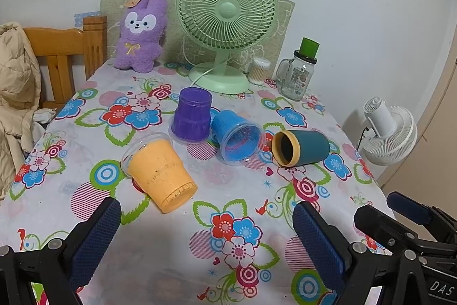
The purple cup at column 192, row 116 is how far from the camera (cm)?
Close to 33.6 cm.
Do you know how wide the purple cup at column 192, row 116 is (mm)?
Somewhere near 59 mm.
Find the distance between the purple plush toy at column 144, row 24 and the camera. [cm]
I'd say 49.6 cm.
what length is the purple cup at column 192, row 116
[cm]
close to 9.3 cm
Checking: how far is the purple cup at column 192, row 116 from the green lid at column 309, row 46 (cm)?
41.8 cm or so.
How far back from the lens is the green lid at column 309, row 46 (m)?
It's roughly 0.502 m from the lens.
